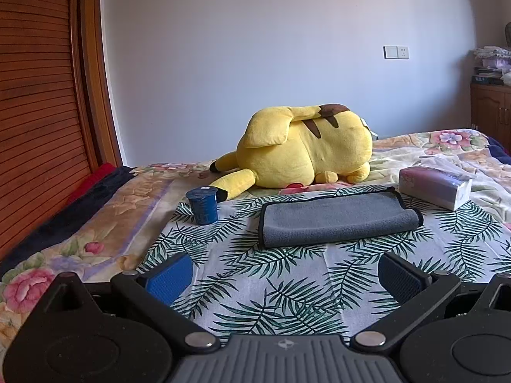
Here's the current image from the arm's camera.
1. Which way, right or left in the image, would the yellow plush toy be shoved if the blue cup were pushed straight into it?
Right.
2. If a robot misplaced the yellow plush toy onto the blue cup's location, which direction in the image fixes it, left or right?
Right.
